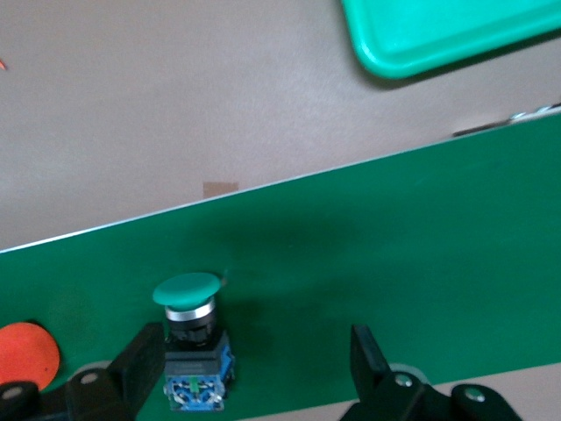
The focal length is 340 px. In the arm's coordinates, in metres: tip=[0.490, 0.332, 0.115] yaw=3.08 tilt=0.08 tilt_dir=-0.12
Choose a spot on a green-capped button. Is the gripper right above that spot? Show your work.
Green-capped button: at (191, 338)
Going straight down, the gripper lands at: (271, 298)
Offset right in the image ≈ -0.041 m
Offset up in the image ≈ -0.014 m
Image right, in the arm's axes = (cos(yaw), sin(yaw)) = (cos(3.08), sin(3.08)) = (-0.998, 0.062)
Image up, in the arm's axes = (-sin(yaw), cos(yaw)) = (-0.062, -0.998)
Move = offset right · image right + offset up · image up = -0.041 · (-0.998, 0.062) + (-0.014) · (-0.062, -0.998) = (0.042, 0.011) m
Goal = tip + move = (0.490, 0.332) + (0.042, 0.011) = (0.532, 0.343) m
Distance to move = √(0.042² + 0.011²) = 0.043 m
Lined up (within 0.02 m)? 0.043 ≥ 0.02, so no
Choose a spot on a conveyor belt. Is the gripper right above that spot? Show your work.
Conveyor belt: at (394, 263)
Going straight down, the gripper lands at: (271, 298)
Offset right in the image ≈ 0.076 m
Offset up in the image ≈ 0.023 m
Image right, in the arm's axes = (cos(yaw), sin(yaw)) = (cos(3.08), sin(3.08)) = (-0.998, 0.062)
Image up, in the arm's axes = (-sin(yaw), cos(yaw)) = (-0.062, -0.998)
Move = offset right · image right + offset up · image up = 0.076 · (-0.998, 0.062) + 0.023 · (-0.062, -0.998) = (-0.077, -0.018) m
Goal = tip + move = (0.490, 0.332) + (-0.077, -0.018) = (0.413, 0.314) m
Distance to move = √((-0.077)² + (-0.018)²) = 0.079 m
Lined up (within 0.02 m)? 0.079 ≥ 0.02, so no
